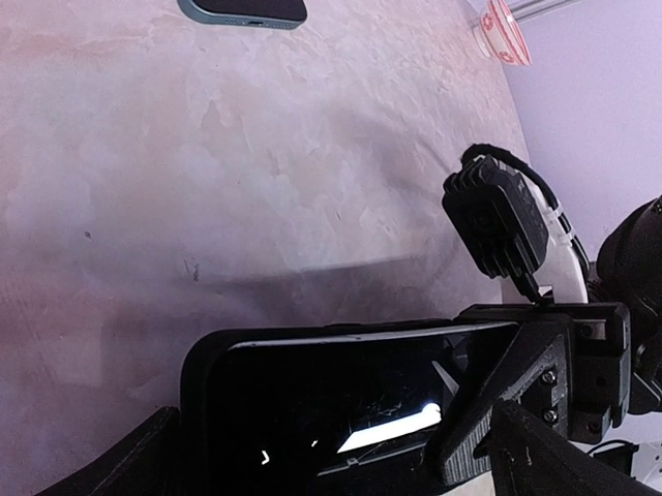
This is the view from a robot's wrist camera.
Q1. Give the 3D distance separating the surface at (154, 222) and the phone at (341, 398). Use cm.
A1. The distance is about 7.8 cm.

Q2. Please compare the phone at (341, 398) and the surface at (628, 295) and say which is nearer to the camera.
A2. the phone at (341, 398)

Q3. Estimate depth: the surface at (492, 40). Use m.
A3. I'd estimate 0.413 m.

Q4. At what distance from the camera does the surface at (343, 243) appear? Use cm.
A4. Maybe 16.4 cm.

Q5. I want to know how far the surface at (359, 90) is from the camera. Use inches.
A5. Its depth is about 7.7 in.

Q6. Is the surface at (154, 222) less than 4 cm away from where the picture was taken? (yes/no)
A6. No.

